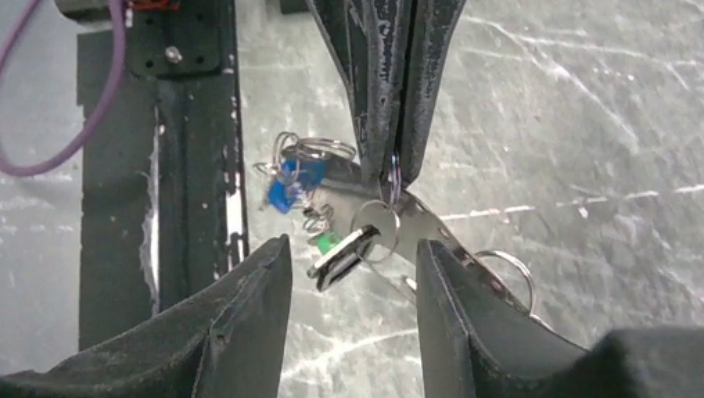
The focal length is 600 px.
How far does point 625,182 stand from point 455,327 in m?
0.423

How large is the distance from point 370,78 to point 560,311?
1.118 ft

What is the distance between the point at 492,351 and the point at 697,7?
0.549 m

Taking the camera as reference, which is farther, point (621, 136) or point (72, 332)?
point (621, 136)

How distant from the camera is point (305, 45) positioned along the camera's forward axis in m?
0.498

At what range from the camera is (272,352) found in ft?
0.403

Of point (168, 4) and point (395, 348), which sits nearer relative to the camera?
point (395, 348)

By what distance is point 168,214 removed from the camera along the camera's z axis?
45.4 cm

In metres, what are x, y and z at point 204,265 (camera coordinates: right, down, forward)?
(-0.107, 0.048, 0.444)

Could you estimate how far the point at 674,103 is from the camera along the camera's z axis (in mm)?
479

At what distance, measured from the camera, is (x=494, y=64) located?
49.1 centimetres

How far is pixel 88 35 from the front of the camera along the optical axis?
0.497 m

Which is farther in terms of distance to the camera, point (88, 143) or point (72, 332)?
point (88, 143)

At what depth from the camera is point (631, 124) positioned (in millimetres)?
474

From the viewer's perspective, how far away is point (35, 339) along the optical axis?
1.408 ft

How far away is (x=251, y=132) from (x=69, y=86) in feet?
0.494

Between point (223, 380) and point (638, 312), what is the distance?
1.377ft

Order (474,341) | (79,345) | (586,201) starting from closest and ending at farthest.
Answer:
(474,341) < (79,345) < (586,201)

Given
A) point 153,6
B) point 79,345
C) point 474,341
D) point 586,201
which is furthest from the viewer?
point 153,6

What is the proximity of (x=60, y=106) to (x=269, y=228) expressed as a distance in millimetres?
195

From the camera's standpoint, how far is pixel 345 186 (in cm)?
17.7

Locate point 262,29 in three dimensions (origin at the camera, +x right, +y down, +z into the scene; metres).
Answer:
(-0.074, -0.142, 0.503)

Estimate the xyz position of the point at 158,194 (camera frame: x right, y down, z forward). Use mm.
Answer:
(-144, -3, 457)
